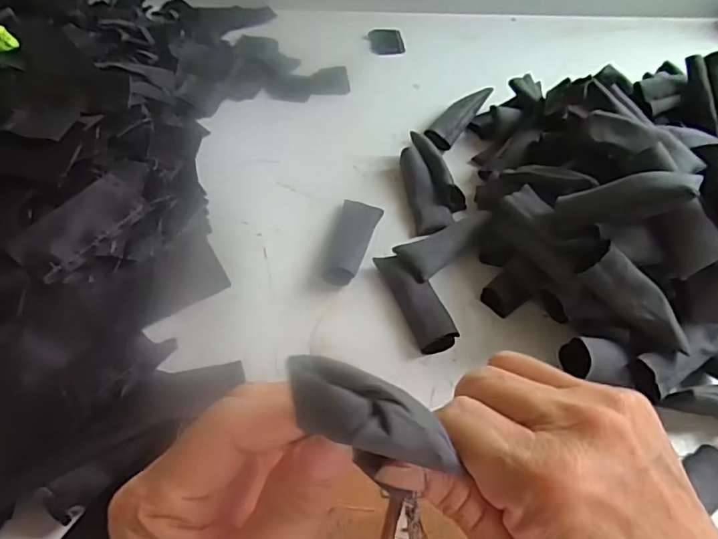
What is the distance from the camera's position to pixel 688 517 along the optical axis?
0.15 metres

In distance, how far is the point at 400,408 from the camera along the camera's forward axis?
0.14 m

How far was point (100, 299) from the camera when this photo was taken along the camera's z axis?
44.5 centimetres

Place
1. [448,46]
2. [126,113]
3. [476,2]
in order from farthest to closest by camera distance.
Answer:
[476,2] → [448,46] → [126,113]

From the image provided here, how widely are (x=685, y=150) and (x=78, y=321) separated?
20.63 inches

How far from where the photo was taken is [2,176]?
463 mm

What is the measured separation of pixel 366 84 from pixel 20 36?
1.325ft

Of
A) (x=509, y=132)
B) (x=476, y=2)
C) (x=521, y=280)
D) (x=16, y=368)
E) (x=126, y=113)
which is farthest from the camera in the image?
(x=476, y=2)

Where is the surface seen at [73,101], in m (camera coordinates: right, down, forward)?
(-0.287, -0.169, 0.534)

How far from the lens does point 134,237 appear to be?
480 millimetres

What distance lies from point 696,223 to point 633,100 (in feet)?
0.60

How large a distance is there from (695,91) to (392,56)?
385mm

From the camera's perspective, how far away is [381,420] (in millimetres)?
136

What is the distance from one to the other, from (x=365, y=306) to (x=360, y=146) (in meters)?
0.23

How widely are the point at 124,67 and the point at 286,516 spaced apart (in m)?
0.59

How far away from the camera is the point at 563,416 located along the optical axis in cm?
15.6

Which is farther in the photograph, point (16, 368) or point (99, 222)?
point (99, 222)

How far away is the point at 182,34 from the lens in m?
0.73

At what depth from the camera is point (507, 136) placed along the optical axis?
0.61m

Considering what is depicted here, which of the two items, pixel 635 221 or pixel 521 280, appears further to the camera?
pixel 521 280

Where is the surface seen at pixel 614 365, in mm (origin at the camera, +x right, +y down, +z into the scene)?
(197, 74, 409)

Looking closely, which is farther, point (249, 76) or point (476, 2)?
point (476, 2)

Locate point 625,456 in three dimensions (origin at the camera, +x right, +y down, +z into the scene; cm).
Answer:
(7.5, 5.3, 14.9)
